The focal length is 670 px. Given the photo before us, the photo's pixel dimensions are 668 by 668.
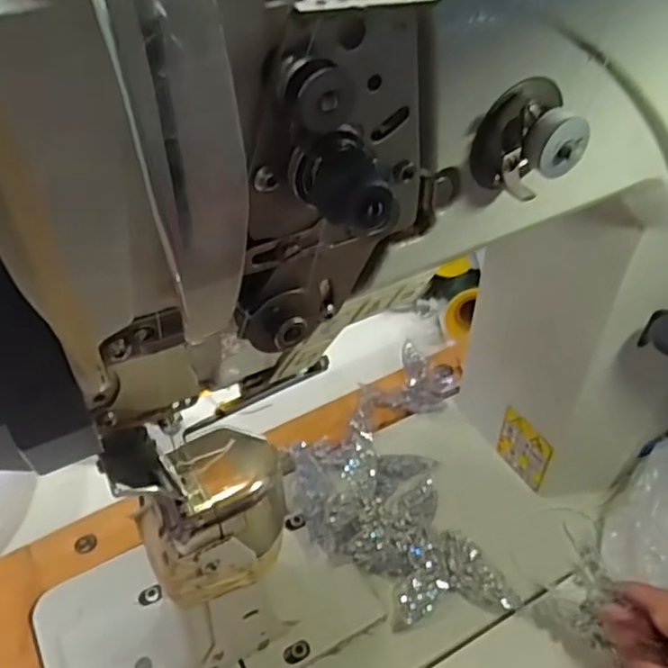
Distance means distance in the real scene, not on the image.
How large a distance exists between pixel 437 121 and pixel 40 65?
0.12 metres

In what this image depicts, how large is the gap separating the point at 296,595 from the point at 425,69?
0.37m

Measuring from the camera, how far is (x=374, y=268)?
0.800ft

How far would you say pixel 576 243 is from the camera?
40.2cm

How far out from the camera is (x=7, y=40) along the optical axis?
5.86 inches

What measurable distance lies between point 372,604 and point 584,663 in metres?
0.14

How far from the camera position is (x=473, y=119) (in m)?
0.22

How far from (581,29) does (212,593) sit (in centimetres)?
31.4

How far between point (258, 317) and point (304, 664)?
308mm

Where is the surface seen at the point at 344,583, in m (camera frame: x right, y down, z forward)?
(0.007, 0.177, 0.475)

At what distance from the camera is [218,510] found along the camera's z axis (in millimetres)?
327

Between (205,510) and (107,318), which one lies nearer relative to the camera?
(107,318)

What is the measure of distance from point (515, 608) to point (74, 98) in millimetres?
429

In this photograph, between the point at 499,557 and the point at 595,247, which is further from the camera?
the point at 499,557

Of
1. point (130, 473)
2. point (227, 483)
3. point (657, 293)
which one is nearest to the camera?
point (130, 473)

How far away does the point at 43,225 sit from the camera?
173mm

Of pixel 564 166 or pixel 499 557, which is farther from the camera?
pixel 499 557

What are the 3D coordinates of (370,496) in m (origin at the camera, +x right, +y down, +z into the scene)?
(0.027, 0.122, 0.504)

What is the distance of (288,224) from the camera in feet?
0.69

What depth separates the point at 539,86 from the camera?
23.0 cm

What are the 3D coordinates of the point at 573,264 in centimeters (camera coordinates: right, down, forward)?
(14.7, -4.3, 41.0)

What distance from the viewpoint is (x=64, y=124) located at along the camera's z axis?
0.16 metres

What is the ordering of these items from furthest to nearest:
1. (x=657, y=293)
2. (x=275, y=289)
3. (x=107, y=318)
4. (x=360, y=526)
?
(x=360, y=526) → (x=657, y=293) → (x=275, y=289) → (x=107, y=318)
